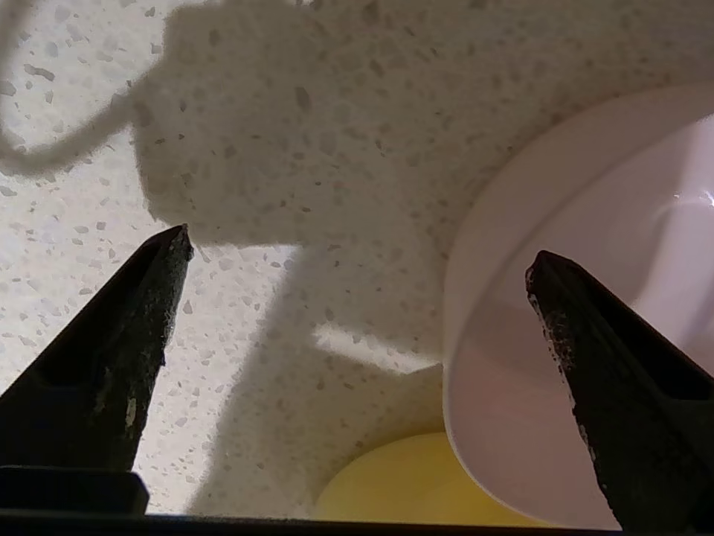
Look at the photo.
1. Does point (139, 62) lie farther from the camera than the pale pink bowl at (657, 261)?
Nope.
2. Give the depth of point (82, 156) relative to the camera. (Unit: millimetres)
145 millimetres.
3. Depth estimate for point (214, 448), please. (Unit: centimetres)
20.8 centimetres.
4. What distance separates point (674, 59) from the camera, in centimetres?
15.0 centimetres.
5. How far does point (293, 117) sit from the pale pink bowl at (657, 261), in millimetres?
127 millimetres.
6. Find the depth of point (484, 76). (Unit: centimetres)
14.6 centimetres.
